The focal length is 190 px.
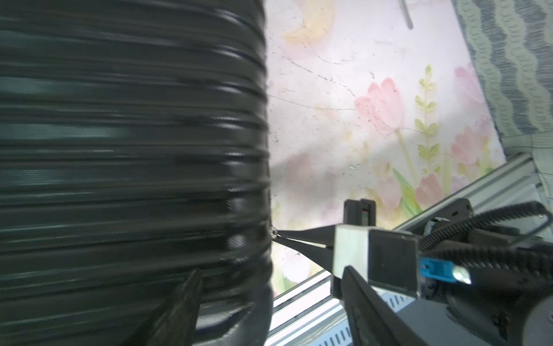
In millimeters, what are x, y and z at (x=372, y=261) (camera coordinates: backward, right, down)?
(-109, 56, 49)

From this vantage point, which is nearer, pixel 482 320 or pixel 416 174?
pixel 482 320

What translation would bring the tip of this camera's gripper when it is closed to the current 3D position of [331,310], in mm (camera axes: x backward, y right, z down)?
(-253, 104, 187)

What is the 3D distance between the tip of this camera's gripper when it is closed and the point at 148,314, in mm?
80

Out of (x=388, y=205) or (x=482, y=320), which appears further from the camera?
(x=388, y=205)

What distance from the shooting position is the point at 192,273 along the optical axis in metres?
0.09

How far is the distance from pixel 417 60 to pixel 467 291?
422 mm

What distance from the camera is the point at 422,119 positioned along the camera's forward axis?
1.309 ft

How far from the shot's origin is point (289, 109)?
13.74 inches

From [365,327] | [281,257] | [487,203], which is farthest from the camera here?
[487,203]

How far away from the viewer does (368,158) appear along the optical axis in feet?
1.23

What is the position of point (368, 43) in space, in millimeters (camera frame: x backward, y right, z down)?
(-382, 188, -231)

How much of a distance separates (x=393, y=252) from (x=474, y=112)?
0.52 meters

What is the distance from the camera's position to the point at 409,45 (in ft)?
1.31

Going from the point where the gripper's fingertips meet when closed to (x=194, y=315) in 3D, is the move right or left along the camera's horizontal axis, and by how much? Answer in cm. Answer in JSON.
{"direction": "left", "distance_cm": 3.5}

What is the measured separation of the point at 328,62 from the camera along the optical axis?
0.37m

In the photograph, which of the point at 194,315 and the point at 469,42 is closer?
the point at 194,315

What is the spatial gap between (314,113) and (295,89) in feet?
0.18

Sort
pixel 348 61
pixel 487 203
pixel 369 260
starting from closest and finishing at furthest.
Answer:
pixel 369 260 < pixel 348 61 < pixel 487 203

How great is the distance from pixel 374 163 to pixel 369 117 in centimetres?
8.3

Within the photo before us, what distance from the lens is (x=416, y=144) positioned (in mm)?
394

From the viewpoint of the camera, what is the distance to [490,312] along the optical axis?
0.12 metres

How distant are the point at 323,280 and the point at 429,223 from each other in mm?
233

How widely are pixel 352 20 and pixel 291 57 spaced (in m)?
0.15

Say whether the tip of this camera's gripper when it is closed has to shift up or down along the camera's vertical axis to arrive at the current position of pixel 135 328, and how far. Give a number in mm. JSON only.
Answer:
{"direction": "down", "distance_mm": 35}

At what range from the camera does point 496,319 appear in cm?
12.2

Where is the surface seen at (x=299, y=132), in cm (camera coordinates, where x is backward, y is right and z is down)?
(-35.0, 4.7, -6.1)
